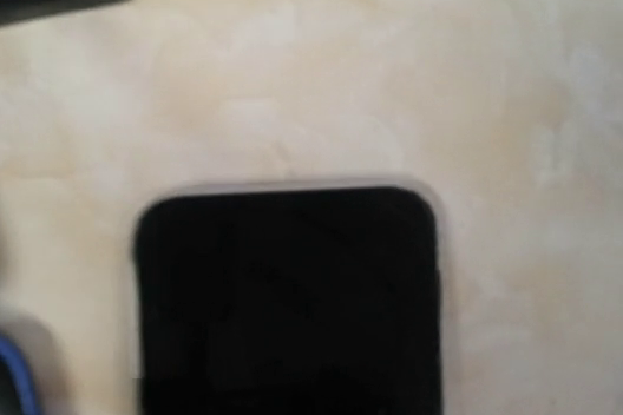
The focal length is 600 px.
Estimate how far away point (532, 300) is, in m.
0.142
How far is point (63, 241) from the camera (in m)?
0.137
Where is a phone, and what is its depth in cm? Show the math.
Pixel: (290, 376)
Edge pixels: (140, 345), (439, 338)
Span in the image = √((439 − 140)² + (345 − 338)²) = 299 px
True span ≈ 6.9 cm
Depth = focal length × true span ÷ span in the image = 600 × 6.9 ÷ 299 = 13.8 cm
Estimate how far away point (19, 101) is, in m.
0.138
